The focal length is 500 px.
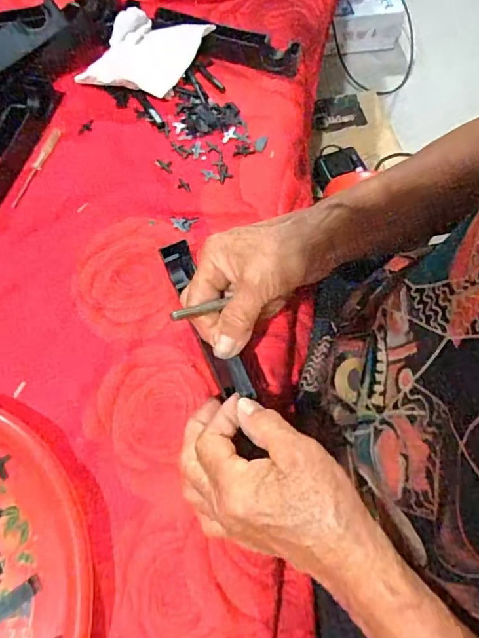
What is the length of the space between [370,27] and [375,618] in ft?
4.082

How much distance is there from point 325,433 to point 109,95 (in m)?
0.377

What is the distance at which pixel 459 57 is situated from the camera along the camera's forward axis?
1.187 metres

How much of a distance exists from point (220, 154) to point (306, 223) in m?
0.183

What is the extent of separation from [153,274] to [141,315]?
0.037 meters

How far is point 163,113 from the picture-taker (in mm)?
468

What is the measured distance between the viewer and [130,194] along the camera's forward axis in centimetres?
43.6

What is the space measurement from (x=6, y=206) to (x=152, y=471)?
0.261m

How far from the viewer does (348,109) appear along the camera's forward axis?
2.881 ft

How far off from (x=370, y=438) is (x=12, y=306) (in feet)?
0.942

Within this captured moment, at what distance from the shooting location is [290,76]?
19.64 inches

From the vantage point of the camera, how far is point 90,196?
432 mm

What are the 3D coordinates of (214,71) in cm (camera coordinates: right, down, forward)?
(-2.7, -26.1, 48.8)

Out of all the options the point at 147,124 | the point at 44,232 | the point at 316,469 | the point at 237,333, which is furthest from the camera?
the point at 147,124

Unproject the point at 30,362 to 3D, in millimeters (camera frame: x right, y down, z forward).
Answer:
(-157, 29, 387)

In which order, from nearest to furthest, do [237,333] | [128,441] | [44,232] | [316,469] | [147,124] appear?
[316,469], [237,333], [128,441], [44,232], [147,124]

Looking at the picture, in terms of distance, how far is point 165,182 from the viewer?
1.451 feet

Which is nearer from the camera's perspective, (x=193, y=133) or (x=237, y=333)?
(x=237, y=333)

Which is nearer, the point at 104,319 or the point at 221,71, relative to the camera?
the point at 104,319

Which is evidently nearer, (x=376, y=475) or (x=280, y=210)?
(x=376, y=475)

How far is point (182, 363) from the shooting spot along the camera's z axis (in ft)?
1.267

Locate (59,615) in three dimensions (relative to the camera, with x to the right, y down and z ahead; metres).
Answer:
(-0.105, 0.169, 0.329)

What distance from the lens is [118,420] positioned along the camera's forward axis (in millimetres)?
374
